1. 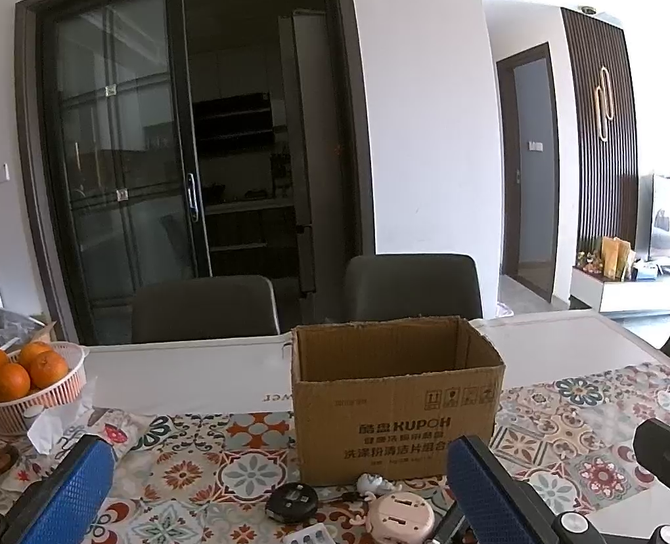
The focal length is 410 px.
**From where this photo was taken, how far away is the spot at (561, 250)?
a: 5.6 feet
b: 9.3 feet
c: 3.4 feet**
b: 9.3 feet

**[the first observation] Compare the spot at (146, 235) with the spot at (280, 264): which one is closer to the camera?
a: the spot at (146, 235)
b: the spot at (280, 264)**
a: the spot at (146, 235)

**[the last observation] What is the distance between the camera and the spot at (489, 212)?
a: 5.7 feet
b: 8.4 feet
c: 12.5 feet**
a: 5.7 feet

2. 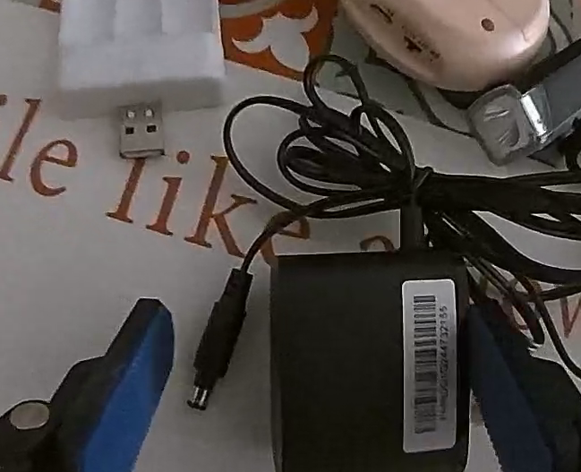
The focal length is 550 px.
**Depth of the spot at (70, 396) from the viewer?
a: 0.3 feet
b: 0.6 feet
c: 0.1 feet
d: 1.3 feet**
a: 0.3 feet

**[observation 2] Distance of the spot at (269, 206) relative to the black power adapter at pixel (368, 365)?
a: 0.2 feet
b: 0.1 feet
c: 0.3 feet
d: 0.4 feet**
a: 0.2 feet

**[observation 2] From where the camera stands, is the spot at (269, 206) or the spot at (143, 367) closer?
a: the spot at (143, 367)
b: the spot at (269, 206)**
a: the spot at (143, 367)

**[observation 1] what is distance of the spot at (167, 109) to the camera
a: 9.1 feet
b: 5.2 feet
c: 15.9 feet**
b: 5.2 feet

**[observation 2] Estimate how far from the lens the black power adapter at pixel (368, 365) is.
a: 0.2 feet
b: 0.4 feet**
b: 0.4 feet

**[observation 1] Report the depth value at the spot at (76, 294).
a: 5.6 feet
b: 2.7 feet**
a: 5.6 feet

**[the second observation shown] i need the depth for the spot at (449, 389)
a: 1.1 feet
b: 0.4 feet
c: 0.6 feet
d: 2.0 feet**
b: 0.4 feet

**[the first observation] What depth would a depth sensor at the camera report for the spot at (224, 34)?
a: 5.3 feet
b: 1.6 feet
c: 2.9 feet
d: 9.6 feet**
d: 9.6 feet

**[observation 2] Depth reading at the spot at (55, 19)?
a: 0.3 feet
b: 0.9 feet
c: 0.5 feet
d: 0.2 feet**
c: 0.5 feet

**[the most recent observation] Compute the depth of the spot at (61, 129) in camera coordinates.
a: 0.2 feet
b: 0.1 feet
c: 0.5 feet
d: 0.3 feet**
c: 0.5 feet

